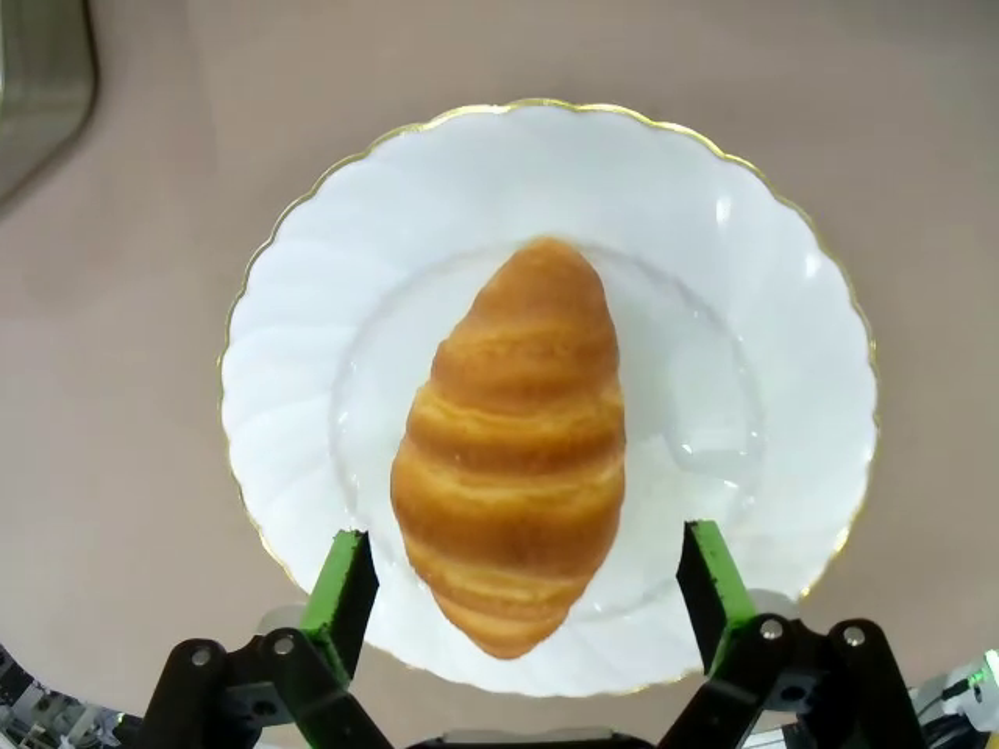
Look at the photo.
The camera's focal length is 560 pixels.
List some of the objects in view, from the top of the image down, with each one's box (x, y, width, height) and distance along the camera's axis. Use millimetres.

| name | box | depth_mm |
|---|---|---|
| white plate | [222, 100, 655, 596] | 159 |
| golden brown bread roll | [390, 239, 234, 419] | 142 |

